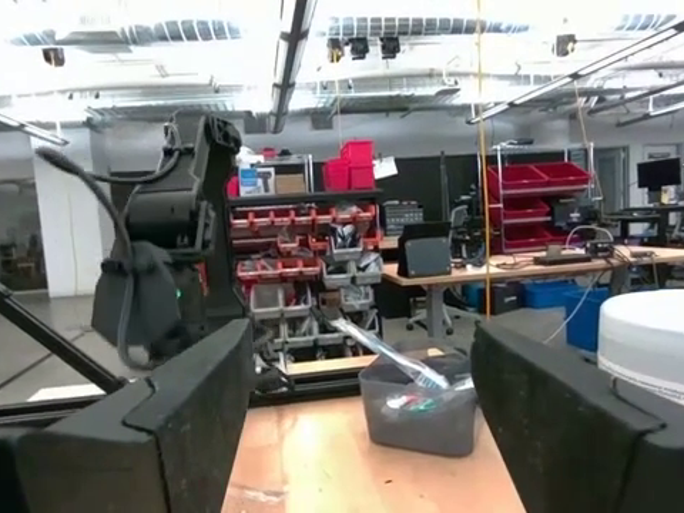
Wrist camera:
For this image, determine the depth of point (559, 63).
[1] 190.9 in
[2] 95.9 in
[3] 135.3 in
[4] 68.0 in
[1] 190.9 in

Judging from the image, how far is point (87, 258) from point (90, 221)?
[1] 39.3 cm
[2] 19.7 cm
[1] 39.3 cm

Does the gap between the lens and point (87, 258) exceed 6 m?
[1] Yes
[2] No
[2] No

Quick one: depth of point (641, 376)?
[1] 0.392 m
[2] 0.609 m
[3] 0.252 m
[3] 0.252 m

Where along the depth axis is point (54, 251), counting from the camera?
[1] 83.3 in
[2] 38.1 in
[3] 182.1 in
[3] 182.1 in

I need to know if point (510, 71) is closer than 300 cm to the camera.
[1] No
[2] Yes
[1] No

